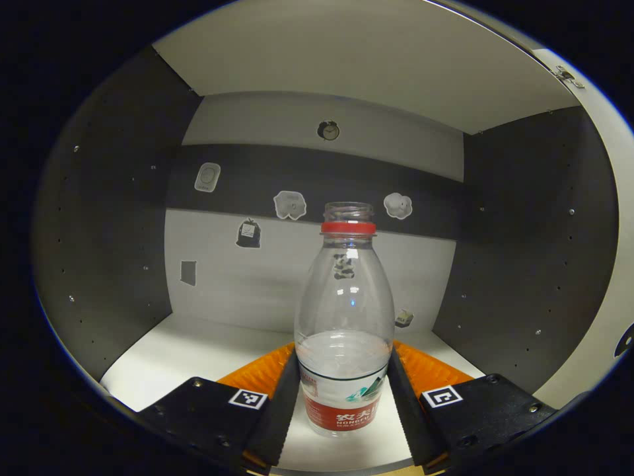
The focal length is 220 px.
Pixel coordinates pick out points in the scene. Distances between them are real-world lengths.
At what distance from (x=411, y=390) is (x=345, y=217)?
105mm

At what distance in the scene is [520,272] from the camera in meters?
0.163

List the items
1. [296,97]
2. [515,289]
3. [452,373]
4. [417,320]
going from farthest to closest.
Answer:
1. [417,320]
2. [296,97]
3. [515,289]
4. [452,373]

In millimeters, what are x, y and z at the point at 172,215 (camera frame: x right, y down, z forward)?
(-229, -40, 275)

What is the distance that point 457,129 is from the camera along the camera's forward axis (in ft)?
0.876

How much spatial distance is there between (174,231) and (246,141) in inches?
7.41

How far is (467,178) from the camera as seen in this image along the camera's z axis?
283mm

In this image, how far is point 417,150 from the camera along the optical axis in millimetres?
276

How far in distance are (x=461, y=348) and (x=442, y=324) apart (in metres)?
0.072

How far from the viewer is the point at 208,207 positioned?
277 mm

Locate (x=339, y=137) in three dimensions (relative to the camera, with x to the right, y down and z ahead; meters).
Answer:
(0.027, -0.163, 0.269)

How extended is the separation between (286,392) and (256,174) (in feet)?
0.911

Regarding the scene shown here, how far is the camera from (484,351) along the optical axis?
7.23 inches

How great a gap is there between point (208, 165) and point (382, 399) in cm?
41.7

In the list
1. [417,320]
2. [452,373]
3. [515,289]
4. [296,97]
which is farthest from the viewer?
[417,320]

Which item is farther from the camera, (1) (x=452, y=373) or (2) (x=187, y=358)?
(2) (x=187, y=358)

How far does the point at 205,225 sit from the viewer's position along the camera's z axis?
28.2cm

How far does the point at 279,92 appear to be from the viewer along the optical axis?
25.0cm

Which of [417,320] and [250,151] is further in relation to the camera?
[417,320]

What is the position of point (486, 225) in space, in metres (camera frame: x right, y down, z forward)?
(0.248, -0.023, 0.238)

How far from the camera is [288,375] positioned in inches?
3.72

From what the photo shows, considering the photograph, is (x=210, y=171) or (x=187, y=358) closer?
(x=187, y=358)

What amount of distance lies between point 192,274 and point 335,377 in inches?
11.57
